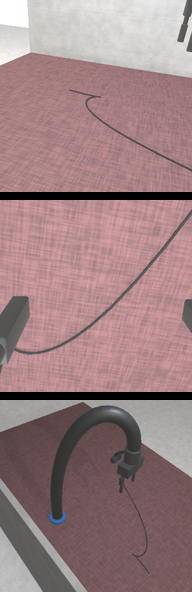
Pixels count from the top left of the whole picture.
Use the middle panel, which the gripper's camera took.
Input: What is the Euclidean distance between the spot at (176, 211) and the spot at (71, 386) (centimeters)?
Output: 36.2
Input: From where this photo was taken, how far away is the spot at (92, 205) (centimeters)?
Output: 32.7
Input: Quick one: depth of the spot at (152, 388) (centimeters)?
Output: 49.2
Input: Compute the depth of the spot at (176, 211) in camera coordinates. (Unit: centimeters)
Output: 33.5
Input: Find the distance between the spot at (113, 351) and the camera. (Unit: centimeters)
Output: 44.8
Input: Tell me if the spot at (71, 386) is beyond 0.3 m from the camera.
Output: Yes
